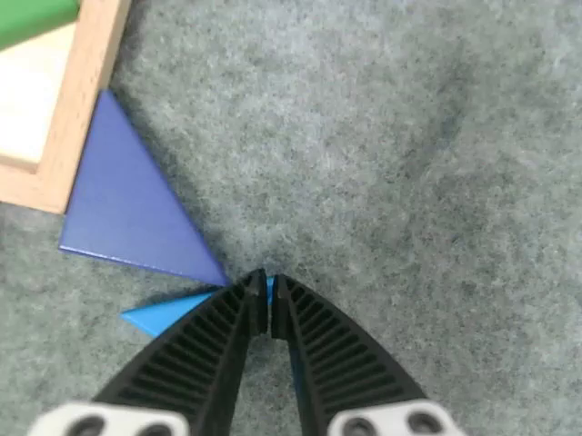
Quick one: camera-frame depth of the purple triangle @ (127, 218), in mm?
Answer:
117mm
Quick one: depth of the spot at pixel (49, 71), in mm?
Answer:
120mm
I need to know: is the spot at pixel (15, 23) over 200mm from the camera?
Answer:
no
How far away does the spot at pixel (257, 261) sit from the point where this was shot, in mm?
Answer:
132mm
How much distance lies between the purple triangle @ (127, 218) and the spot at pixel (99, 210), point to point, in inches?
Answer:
0.3in
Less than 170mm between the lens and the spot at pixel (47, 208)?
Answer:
yes
